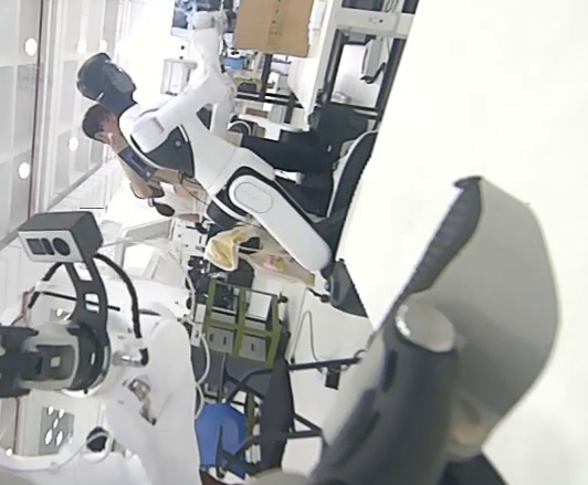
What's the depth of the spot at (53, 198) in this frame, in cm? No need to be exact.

582cm

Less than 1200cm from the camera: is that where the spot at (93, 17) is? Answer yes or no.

Yes

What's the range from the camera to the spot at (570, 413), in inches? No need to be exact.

11in

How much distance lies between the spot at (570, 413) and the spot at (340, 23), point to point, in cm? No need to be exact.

140cm

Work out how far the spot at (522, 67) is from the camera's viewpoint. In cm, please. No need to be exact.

38cm

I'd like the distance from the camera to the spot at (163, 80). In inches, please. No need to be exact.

204in

